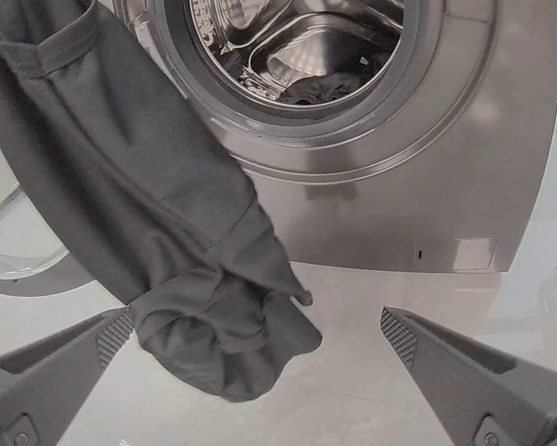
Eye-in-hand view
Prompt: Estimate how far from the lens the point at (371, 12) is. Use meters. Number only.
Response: 0.392

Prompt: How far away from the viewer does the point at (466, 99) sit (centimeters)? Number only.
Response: 22.4

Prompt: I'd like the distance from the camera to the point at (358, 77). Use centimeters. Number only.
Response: 37.3

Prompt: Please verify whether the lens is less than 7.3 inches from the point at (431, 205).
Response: no

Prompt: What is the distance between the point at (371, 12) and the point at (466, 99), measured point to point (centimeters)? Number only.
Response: 31.6

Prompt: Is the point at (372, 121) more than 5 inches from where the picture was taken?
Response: yes

